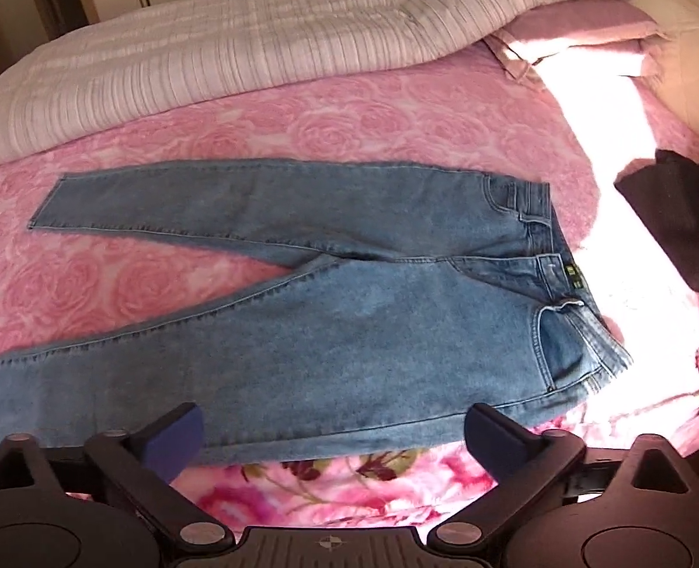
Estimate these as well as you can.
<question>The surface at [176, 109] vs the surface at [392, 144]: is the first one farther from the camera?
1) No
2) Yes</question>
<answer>2) Yes</answer>
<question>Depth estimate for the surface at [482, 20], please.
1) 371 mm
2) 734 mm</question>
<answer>2) 734 mm</answer>
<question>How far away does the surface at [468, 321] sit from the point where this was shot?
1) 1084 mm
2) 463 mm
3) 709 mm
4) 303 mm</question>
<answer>2) 463 mm</answer>
